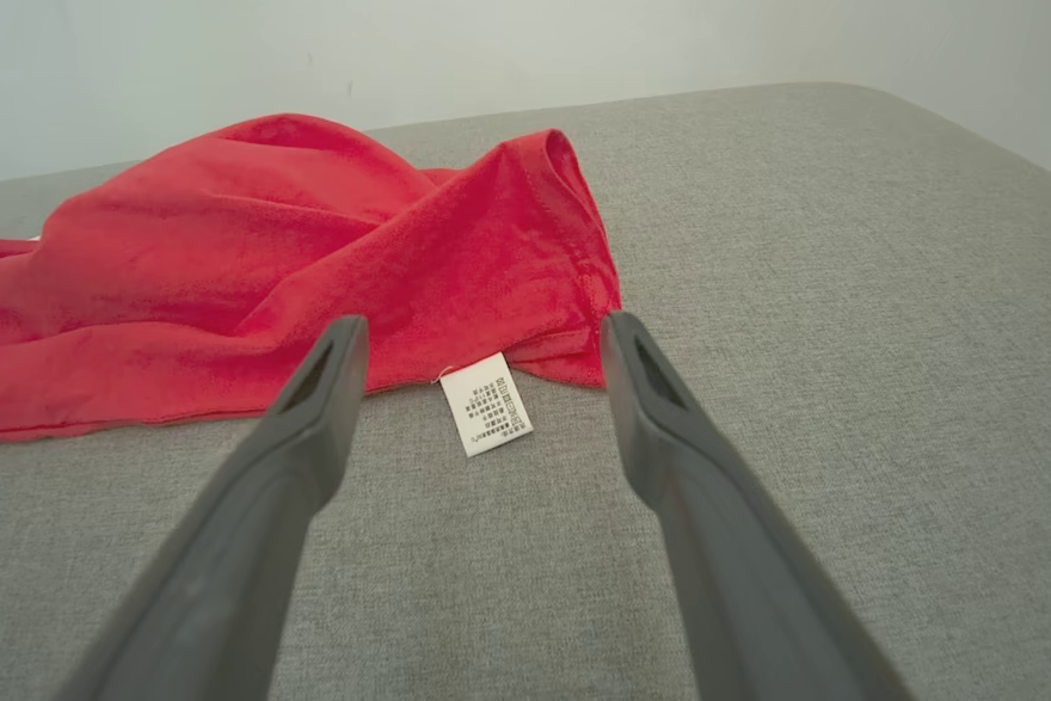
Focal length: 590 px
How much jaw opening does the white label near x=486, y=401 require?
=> 25 millimeters
